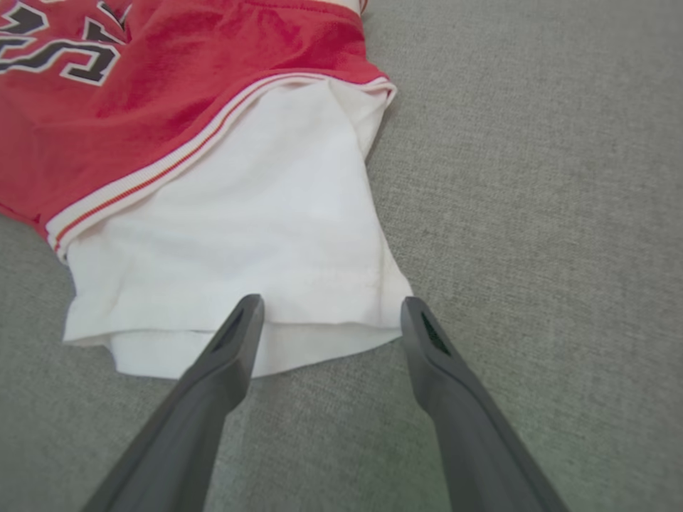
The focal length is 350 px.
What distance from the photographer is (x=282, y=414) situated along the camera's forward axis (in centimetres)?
10.8

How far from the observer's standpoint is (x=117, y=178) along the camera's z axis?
14.6 cm

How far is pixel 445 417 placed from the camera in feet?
0.251

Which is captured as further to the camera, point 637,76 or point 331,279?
point 637,76

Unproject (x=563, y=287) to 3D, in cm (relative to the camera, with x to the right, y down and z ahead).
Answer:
(7.2, 1.0, 11.4)

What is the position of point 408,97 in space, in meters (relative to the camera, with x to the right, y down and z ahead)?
(0.031, -0.074, 0.164)

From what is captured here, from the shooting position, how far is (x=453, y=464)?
71 mm

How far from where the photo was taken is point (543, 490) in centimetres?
5.6

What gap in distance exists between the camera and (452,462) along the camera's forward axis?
72 mm

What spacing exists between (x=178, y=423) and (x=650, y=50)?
0.255m

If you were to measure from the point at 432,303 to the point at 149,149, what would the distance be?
13.4 cm

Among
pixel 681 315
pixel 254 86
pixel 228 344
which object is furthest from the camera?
pixel 254 86

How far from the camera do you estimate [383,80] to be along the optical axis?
154 millimetres

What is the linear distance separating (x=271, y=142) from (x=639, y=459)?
152 mm

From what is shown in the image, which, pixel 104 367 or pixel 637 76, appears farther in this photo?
pixel 637 76

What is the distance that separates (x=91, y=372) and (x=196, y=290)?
0.050 meters

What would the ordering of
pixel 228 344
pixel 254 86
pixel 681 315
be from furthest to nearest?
pixel 254 86, pixel 681 315, pixel 228 344

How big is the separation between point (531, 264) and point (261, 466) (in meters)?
0.107

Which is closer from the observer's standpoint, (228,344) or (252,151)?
(228,344)

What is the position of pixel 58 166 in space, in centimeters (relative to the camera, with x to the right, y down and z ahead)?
(-12.2, -3.9, 14.7)

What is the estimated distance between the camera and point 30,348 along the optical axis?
13.2cm

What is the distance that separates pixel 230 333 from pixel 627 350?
0.115 m

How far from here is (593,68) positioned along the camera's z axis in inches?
6.53
